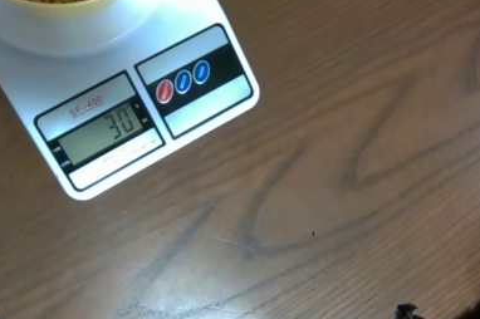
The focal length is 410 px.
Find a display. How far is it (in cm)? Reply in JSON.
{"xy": [117, 124], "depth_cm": 26.9}
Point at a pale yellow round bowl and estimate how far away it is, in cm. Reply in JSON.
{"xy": [78, 9], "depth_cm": 21.3}
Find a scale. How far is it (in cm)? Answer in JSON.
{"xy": [117, 99], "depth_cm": 26.8}
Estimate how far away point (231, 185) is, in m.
0.305
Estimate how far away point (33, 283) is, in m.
0.279
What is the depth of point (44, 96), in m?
0.257
